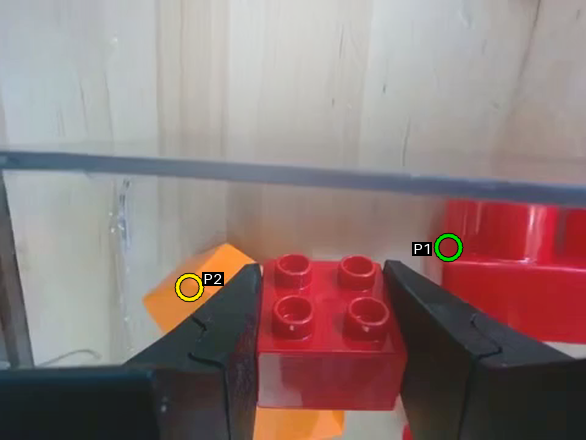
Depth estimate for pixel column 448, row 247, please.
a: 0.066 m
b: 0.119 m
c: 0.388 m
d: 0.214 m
b
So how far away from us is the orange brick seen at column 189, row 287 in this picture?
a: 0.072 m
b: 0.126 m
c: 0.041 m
b
